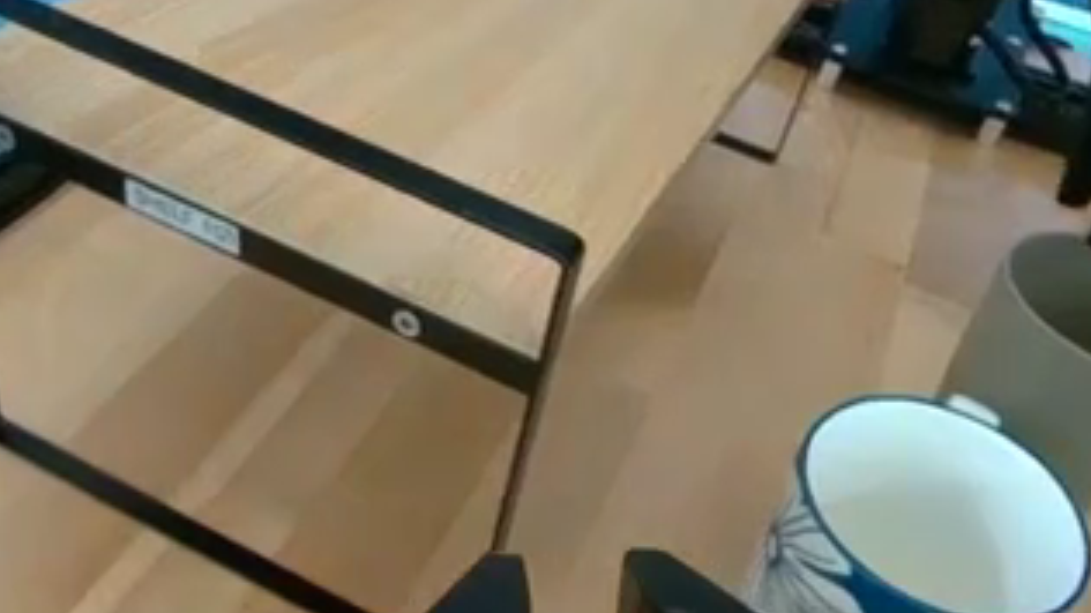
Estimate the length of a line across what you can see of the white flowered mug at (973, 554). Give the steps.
True span ≈ 8.0 cm
Edge pixels: (796, 475), (1074, 599)
Span in pixels = sqrt((1074 - 796)^2 + (599 - 475)^2) = 304 px
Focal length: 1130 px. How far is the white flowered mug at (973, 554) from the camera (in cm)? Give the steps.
Distance = focal length * true span / span in pixels = 1130 * 8.0 / 304 = 29.7 cm
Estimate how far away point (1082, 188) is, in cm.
39.2
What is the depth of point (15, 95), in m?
0.313
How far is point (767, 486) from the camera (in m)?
0.460
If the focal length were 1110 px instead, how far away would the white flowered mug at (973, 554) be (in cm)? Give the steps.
Distance = focal length * true span / span in pixels = 1110 * 8.0 / 304 = 29.2 cm
